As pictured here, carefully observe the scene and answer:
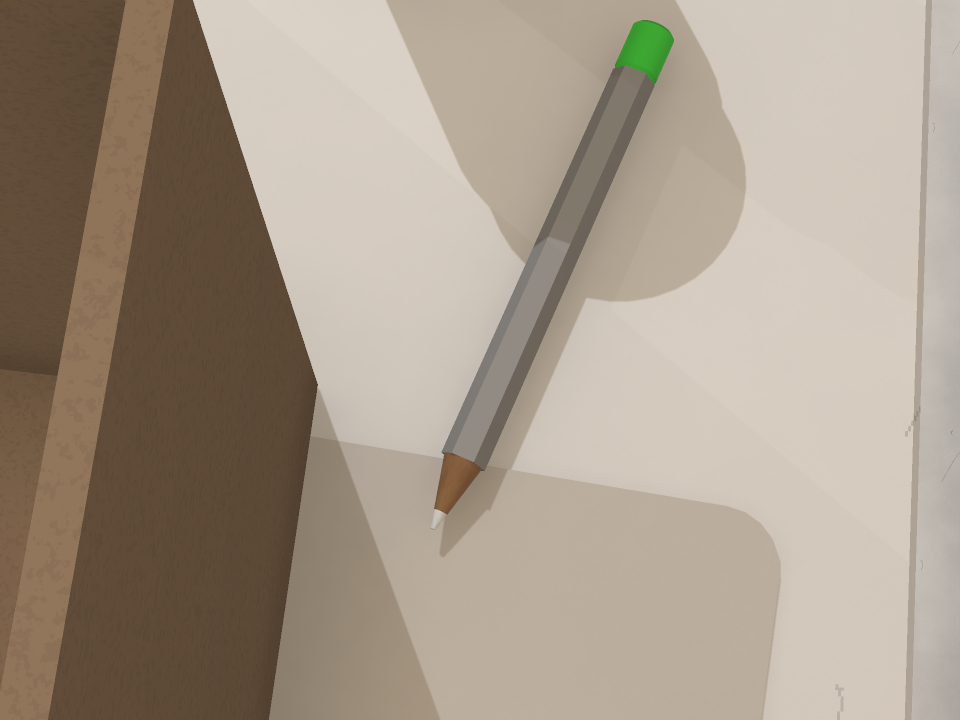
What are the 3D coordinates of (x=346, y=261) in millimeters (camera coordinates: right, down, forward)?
(-32, -24, 464)

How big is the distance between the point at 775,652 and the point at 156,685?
19.4 centimetres

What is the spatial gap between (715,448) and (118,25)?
0.237 meters

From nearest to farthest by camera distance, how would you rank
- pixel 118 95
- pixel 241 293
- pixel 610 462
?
pixel 118 95
pixel 241 293
pixel 610 462

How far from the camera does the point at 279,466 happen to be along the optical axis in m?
0.401

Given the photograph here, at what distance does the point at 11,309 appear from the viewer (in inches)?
15.66

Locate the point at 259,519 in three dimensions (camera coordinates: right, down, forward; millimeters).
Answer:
(-43, 31, 380)

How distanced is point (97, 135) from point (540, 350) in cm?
18.6

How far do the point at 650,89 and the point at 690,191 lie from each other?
27 millimetres

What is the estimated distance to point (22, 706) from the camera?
0.719 feet

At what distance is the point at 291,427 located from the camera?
16.30 inches

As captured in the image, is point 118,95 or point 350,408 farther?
point 350,408

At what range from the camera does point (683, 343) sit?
1.507 ft

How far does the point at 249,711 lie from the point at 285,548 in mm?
43

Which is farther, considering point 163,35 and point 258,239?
point 258,239

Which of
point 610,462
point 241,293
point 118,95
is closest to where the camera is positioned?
point 118,95

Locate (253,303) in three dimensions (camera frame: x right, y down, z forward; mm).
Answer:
(-40, -10, 338)

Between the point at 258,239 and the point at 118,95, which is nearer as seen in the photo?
the point at 118,95

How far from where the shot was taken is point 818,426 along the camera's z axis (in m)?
0.454

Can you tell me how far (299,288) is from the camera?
0.463 meters

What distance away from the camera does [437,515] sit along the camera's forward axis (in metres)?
0.441

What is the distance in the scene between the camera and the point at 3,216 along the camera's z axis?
0.336 m
